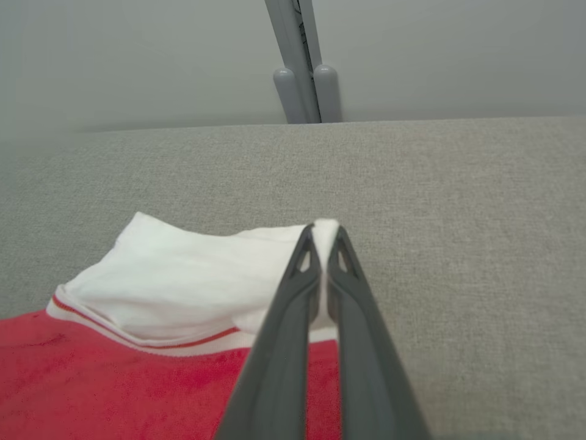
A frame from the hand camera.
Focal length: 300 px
Question: Between the spot at column 170, row 110 and the spot at column 473, row 285, which is nearer the lens? Return JSON.
Answer: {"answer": "spot at column 473, row 285"}

Question: the depth at the spot at column 124, row 359? In centimeters, please. Return JSON.
Answer: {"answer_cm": 17.1}

Question: Calculate the distance from the spot at column 27, row 48 to the spot at column 473, row 285. In centimeters, please. Return JSON.
Answer: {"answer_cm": 79.6}

